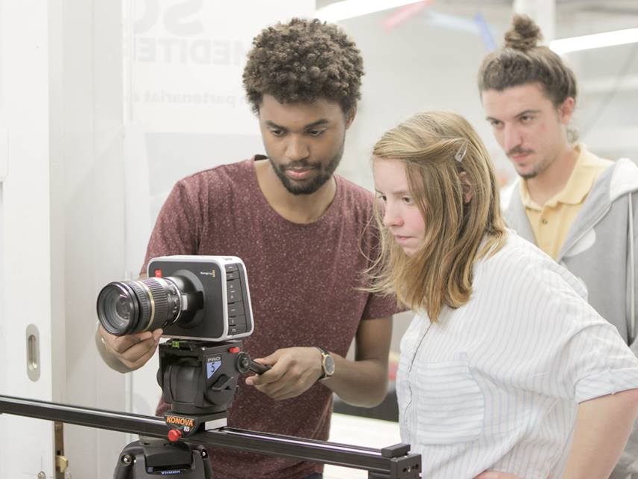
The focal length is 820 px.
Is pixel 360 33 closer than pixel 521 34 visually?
No

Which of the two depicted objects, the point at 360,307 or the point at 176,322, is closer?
the point at 176,322

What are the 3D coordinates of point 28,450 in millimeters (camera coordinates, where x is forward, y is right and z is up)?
(1703, -606, -440)

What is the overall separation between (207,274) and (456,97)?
6.07 metres

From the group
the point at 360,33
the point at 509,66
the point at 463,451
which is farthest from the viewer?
the point at 360,33

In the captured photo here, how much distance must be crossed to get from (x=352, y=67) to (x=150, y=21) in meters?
0.59

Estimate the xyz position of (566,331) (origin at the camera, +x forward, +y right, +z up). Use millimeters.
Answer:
(1143, 344, -127)

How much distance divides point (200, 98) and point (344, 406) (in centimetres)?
207

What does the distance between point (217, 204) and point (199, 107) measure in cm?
44

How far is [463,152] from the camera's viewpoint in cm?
132

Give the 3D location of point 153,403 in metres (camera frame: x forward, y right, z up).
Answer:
(1.93, -0.39, -0.39)

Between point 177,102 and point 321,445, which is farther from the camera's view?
point 177,102

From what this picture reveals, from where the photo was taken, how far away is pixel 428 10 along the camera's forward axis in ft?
22.7

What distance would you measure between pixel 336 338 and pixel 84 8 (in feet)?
3.21

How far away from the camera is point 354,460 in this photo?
3.11 feet

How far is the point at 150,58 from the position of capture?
6.29ft

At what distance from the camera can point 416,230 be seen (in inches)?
51.9

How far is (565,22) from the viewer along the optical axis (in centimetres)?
681

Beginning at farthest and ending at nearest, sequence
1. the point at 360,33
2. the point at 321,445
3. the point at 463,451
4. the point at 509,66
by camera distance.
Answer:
the point at 360,33 > the point at 509,66 > the point at 463,451 > the point at 321,445

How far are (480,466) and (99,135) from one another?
119 centimetres

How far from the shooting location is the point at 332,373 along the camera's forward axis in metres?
1.43

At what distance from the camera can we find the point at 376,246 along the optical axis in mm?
1644

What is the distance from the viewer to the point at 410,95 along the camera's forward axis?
6762 millimetres
